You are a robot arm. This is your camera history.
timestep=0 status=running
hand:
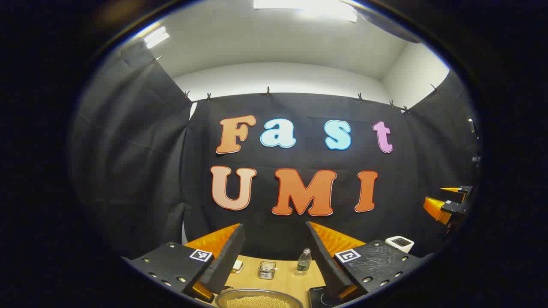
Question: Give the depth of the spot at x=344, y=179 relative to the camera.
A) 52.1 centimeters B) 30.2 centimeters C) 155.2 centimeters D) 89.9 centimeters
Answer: A)

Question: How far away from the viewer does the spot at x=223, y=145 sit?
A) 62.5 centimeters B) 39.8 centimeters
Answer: A)

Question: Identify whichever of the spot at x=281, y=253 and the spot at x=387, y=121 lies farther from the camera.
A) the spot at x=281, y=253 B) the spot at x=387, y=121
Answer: B)

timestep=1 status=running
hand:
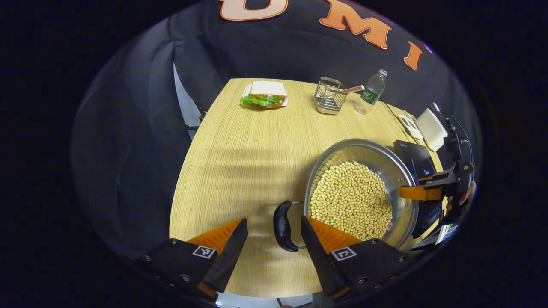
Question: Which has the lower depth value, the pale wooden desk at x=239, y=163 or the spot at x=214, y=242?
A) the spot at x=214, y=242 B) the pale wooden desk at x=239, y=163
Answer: A)

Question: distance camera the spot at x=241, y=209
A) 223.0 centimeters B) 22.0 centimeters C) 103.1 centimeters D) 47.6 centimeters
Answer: B)

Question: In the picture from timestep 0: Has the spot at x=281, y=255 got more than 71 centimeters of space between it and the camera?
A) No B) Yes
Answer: A)

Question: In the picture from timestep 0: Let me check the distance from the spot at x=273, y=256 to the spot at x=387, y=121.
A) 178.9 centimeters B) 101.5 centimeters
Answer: B)

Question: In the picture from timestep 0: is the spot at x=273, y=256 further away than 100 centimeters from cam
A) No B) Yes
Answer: A)

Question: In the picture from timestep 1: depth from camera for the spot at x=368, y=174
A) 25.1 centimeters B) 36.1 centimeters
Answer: A)

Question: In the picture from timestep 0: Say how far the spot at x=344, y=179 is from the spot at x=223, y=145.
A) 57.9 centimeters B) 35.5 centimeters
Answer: A)

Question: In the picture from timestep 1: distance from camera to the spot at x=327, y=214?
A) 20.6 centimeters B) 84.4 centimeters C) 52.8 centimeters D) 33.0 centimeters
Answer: A)

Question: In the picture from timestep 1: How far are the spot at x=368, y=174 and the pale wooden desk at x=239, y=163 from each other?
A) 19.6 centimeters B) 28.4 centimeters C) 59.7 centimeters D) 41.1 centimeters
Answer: B)

